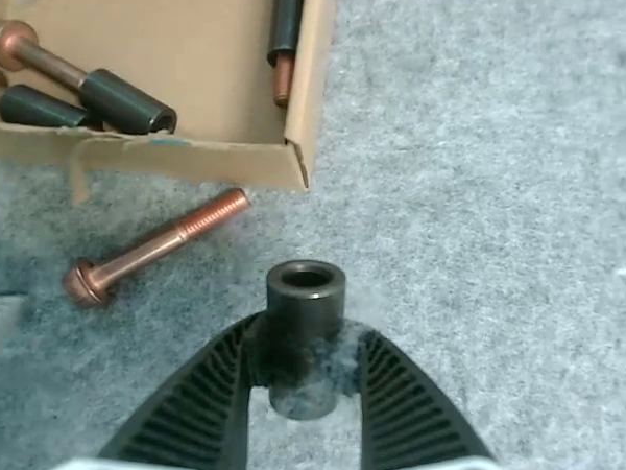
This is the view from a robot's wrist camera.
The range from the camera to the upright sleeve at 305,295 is 4 inches.
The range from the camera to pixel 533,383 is 7 inches.
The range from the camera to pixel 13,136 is 6 inches.
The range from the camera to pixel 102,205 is 8 inches.
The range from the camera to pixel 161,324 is 7 inches.
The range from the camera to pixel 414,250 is 7 inches.
